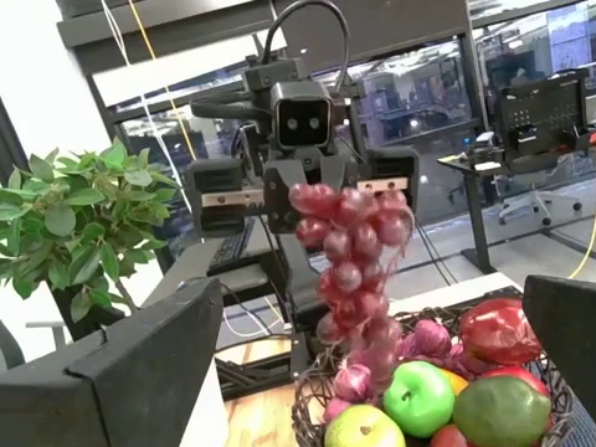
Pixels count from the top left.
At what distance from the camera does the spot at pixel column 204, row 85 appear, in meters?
3.453
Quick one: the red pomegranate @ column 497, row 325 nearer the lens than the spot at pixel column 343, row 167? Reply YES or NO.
NO
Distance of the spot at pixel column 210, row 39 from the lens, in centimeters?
332.9
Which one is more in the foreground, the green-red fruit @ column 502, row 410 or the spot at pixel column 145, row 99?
green-red fruit @ column 502, row 410
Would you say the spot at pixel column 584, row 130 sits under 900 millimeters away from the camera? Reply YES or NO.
NO
